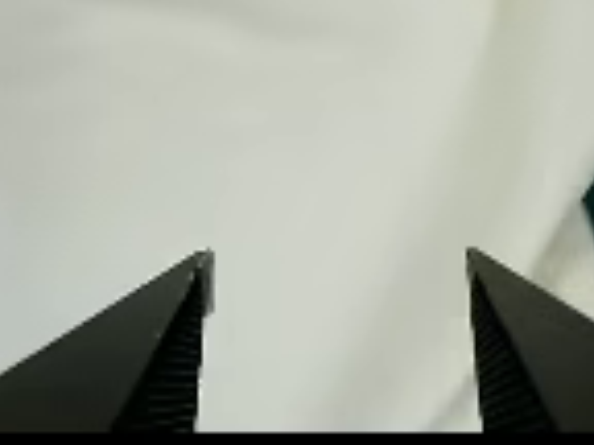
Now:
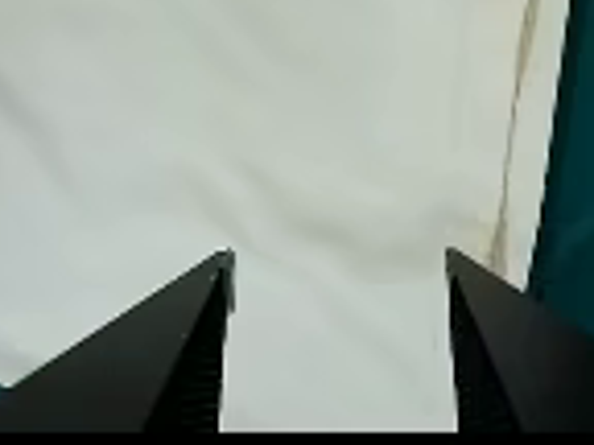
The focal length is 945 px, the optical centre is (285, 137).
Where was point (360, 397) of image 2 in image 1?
out of view
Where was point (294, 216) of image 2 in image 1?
[342, 386]
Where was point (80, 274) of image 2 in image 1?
hidden
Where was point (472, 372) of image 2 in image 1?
on the gripper
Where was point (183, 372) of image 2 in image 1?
on the gripper
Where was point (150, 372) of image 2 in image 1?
on the gripper
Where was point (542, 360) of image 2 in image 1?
on the gripper
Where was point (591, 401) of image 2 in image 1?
on the gripper
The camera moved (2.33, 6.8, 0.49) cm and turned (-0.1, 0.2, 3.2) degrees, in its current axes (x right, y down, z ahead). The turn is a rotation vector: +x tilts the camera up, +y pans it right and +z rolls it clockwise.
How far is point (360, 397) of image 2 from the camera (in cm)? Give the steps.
Same point in image 1: out of view, so can't triangulate
Depth: about 39.7 cm
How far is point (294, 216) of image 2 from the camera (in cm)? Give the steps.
Same point in image 1: (342, 386)
Lens distortion: small
With the camera's turn undone = (342, 386) rotated by (0.1, -0.2, -3.2) degrees = (352, 381)
Parallax in y = 381 - 216 = 165 px
Pixels from centre = 381 - 137 = 244 px
Depth = (focal length * move down - pixels from centre * move ahead) / parallax = (945 * 6.8 - 244 * 0.49) / 165 = (6426 - 119.56) / 165 = 6306.44 / 165 = 38.2 cm
